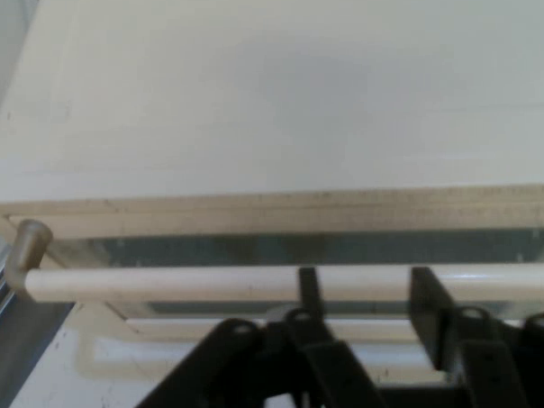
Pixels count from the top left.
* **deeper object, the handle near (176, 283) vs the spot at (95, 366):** The spot at (95, 366)
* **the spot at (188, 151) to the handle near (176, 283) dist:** 85 mm
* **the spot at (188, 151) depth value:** 348 mm
